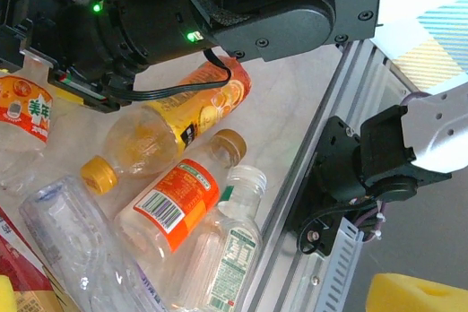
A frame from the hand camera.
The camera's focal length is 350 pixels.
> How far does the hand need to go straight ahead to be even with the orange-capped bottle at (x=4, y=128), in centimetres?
Still 17.5 centimetres.
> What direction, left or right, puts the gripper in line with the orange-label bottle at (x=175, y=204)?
Pretty sure it's left.
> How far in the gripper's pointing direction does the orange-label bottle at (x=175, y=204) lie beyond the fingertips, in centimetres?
Approx. 18.4 centimetres.
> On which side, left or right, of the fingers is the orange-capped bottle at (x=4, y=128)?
left
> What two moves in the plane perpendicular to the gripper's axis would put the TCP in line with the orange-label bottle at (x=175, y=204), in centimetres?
Go 1.1 centimetres left and 9.2 centimetres down.
